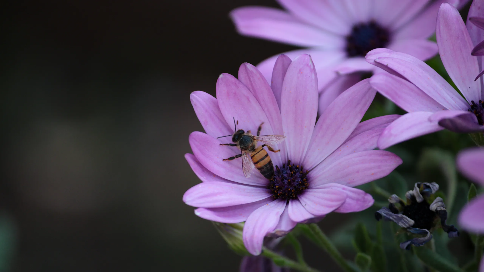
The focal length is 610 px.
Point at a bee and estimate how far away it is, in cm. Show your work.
Location: (253, 150)
Endpoints: (233, 131), (273, 169)
Size in pixels = √((273 − 233)² + (169 − 131)²) = 55 px
Actual size ≈ 1.3 cm
Depth = focal length × actual size ÷ size in pixels = 610 × 1.3 ÷ 55 = 14.4 cm
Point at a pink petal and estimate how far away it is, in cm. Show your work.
Location: (281, 28)
Endpoints: (230, 14), (344, 44)
Size in pixels = √((344 − 230)² + (44 − 14)²) = 118 px
Actual size ≈ 3.5 cm
Depth = focal length × actual size ÷ size in pixels = 610 × 3.5 ÷ 118 = 18.1 cm
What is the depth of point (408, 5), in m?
0.170
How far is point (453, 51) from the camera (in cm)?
13.3
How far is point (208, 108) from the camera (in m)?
0.138
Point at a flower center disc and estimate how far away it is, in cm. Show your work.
Location: (366, 39)
Endpoints: (346, 47), (387, 30)
Size in pixels = √((387 − 346)² + (47 − 30)²) = 44 px
Actual size ≈ 1.4 cm
Depth = focal length × actual size ÷ size in pixels = 610 × 1.4 ÷ 44 = 19.4 cm
